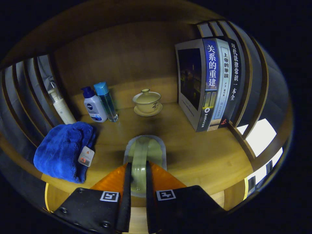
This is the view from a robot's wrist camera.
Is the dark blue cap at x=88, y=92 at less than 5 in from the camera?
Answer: No.
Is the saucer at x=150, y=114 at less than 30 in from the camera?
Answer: Yes.
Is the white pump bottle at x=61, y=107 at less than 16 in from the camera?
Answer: Yes.
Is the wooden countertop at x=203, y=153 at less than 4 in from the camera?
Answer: No.
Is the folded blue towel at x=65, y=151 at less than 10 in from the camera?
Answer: Yes.
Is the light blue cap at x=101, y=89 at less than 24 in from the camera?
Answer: Yes.
